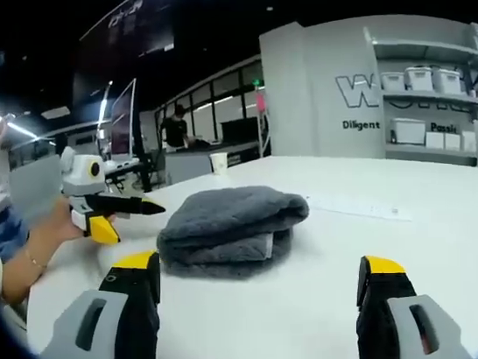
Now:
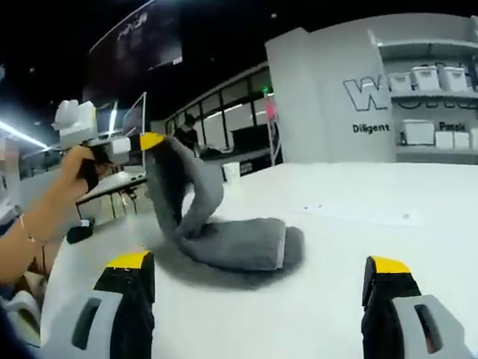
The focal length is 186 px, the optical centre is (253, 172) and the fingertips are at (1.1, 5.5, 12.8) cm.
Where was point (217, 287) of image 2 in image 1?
[208, 277]
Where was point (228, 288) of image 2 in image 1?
[219, 278]
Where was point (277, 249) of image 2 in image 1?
[266, 239]
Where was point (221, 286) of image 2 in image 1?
[211, 276]
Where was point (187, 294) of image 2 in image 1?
[178, 282]
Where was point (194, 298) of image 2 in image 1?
[186, 287]
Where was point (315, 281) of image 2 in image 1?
[306, 272]
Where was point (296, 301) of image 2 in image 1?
[287, 292]
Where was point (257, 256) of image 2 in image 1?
[247, 245]
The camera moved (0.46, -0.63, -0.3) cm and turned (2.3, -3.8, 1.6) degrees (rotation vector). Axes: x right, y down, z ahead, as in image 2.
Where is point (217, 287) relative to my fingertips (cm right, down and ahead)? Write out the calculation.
In image 1: (208, 277)
Lens distortion: too large to triangulate
Depth by eye ≈ 20.2 cm
Right of the camera ≈ -4.6 cm
Down from the camera ≈ 14.8 cm
Offset = (right, down, depth) − fingertips = (-4.6, 14.8, 20.2) − (1.1, 5.5, 12.8) = (-5.7, 9.3, 7.4) cm
Is that point where the fingertips would close? no
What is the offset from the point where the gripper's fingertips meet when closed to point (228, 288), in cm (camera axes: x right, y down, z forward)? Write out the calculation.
In image 1: (219, 278)
Lens distortion: too large to triangulate
Depth by eye ≈ 20.0 cm
Right of the camera ≈ -3.1 cm
Down from the camera ≈ 14.6 cm
Offset = (right, down, depth) − fingertips = (-3.1, 14.6, 20.0) − (1.1, 5.5, 12.8) = (-4.2, 9.1, 7.2) cm
Is that point where the fingertips would close? no
